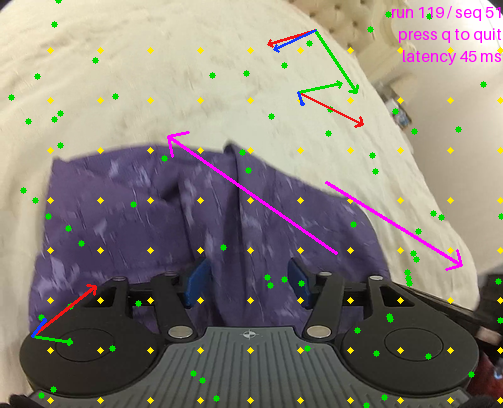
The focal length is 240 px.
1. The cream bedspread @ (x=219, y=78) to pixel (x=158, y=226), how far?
It's about 276 millimeters.
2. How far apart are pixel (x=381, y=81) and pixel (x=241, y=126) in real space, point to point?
Straight line: 1567 millimeters.
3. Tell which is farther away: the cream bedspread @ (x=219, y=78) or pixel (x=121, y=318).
It's the cream bedspread @ (x=219, y=78).
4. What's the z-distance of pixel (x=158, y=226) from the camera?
It's 159 millimeters away.
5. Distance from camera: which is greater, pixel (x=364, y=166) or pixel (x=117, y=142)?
Pixel (x=364, y=166) sits farther back.
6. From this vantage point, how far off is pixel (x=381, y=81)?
Depth: 1276 millimeters.
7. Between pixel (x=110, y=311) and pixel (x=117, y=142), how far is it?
~180 millimeters
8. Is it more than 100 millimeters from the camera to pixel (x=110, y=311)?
no
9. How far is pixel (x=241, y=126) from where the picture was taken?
That's 305 millimeters.
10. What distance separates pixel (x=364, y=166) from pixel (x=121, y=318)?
~501 millimeters
